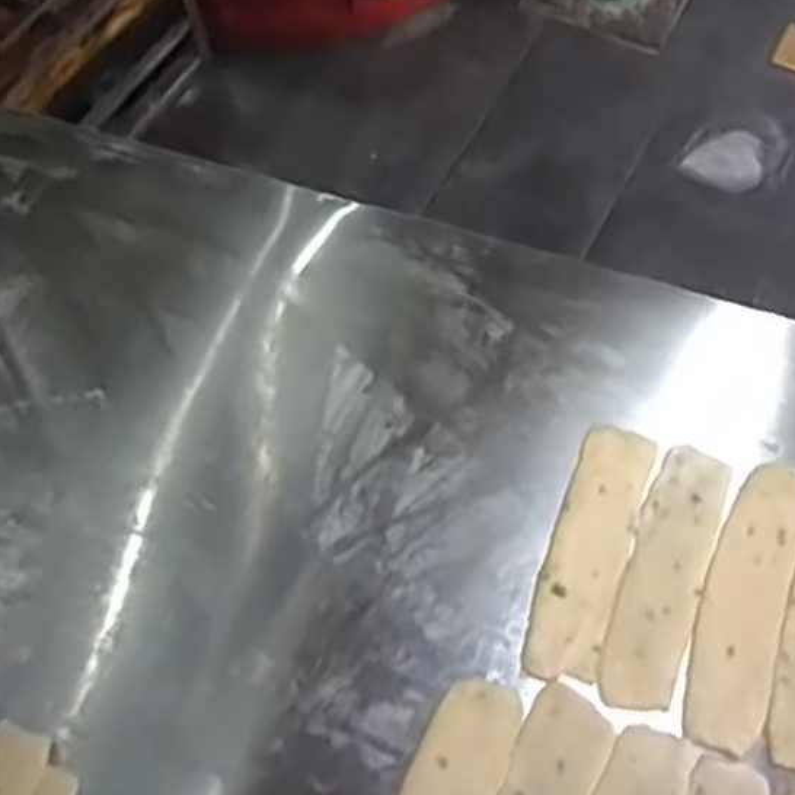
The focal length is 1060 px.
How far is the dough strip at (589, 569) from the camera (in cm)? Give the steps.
Opposite edges: (620, 428), (545, 680)
Actual size ≈ 18.9 cm
Apparent size = √((620 - 545)² + (680 - 428)²) = 263 px
Depth = focal length · actual size / apparent size = 1060 · 18.9 / 263 = 76.2 cm
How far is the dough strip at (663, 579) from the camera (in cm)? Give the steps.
Opposite edges: (699, 451), (623, 708)
Actual size ≈ 19.1 cm
Apparent size = √((699 - 623)² + (708 - 451)²) = 268 px
Depth = focal length · actual size / apparent size = 1060 · 19.1 / 268 = 75.5 cm
